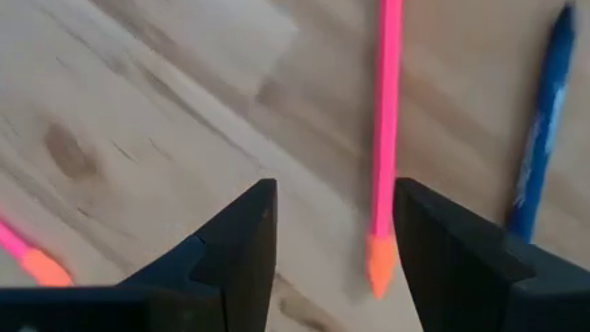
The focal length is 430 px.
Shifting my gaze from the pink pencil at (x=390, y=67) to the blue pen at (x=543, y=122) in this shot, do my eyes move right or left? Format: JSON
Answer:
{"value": "right"}
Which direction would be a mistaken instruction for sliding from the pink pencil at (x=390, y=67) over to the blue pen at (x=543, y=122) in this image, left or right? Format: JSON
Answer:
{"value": "left"}
